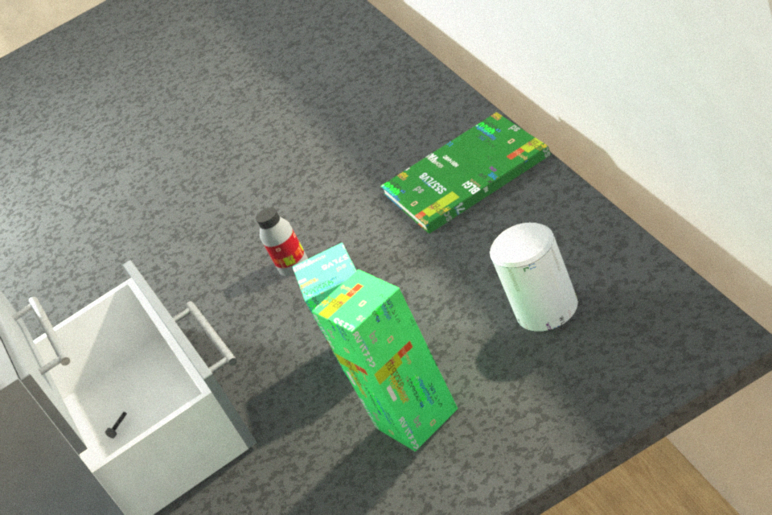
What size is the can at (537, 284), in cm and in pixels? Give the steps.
Real size ≈ 12.6 cm
Edges: (513, 226), (556, 327)
Apparent size = √((556 - 513)² + (327 - 226)²) = 110 px
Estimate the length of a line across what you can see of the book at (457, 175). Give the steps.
Real size ≈ 20.6 cm
Edges: (403, 210), (527, 132)
Apparent size = √((527 - 403)² + (210 - 132)²) = 146 px
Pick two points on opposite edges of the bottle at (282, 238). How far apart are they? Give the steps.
Real size ≈ 4.2 cm
Edges: (266, 248), (294, 233)
Apparent size = √((294 - 266)² + (248 - 233)²) = 32 px
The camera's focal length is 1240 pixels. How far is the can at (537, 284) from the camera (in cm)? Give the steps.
Depth = focal length · real size / apparent size = 1240 · 12.6 / 110 = 142.0 cm
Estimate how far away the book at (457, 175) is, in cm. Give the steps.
Depth = focal length · real size / apparent size = 1240 · 20.6 / 146 = 175.0 cm
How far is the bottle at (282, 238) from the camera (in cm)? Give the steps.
Depth = focal length · real size / apparent size = 1240 · 4.2 / 32 = 162.8 cm
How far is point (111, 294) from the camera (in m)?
1.632
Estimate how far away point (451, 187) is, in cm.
169.0
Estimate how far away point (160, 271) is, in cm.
182.9
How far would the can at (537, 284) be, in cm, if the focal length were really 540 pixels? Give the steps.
Depth = focal length · real size / apparent size = 540 · 12.6 / 110 = 61.9 cm
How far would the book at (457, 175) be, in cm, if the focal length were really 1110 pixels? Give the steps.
Depth = focal length · real size / apparent size = 1110 · 20.6 / 146 = 156.6 cm
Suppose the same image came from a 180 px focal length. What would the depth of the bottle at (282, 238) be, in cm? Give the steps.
Depth = focal length · real size / apparent size = 180 · 4.2 / 32 = 23.6 cm
